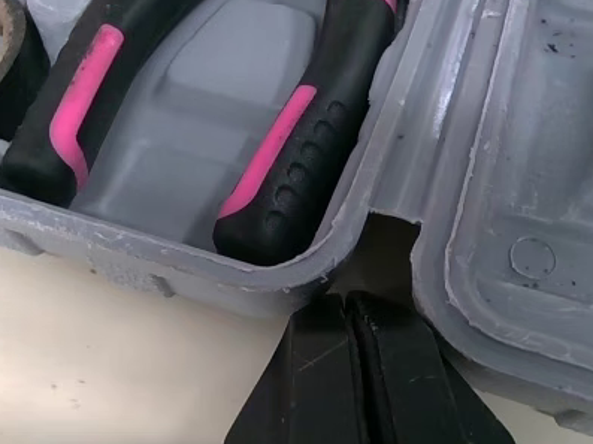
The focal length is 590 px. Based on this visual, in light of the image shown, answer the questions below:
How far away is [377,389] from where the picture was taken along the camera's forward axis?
0.221 feet

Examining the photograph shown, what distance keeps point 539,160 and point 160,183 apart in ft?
0.218

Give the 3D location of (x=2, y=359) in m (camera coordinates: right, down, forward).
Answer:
(-0.051, 0.024, 0.101)

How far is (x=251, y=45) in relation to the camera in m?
0.119

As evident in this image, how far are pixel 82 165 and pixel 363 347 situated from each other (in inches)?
2.18

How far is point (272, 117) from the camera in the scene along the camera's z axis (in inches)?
4.34

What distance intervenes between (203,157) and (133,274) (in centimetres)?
2.7

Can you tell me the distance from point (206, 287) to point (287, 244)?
1.3 centimetres

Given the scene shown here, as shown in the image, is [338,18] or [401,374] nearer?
[401,374]

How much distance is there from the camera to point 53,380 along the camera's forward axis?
0.323 ft

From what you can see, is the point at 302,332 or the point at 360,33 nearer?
the point at 302,332

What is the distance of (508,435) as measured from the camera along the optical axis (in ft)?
0.205

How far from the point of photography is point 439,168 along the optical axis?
88 millimetres

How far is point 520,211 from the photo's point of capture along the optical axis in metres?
0.099

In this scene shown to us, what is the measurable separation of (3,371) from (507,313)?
0.083m

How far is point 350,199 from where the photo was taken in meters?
0.085

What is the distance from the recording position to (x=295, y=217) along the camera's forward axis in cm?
8.8

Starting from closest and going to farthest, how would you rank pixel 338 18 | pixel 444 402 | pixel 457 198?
pixel 444 402, pixel 457 198, pixel 338 18

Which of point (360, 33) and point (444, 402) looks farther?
point (360, 33)

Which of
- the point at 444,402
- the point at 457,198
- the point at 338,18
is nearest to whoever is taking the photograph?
the point at 444,402

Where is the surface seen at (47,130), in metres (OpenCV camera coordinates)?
(-0.039, -0.014, 0.093)

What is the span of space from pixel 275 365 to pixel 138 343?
0.034 metres

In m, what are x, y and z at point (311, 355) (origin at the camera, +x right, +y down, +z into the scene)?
(0.002, 0.016, 0.071)
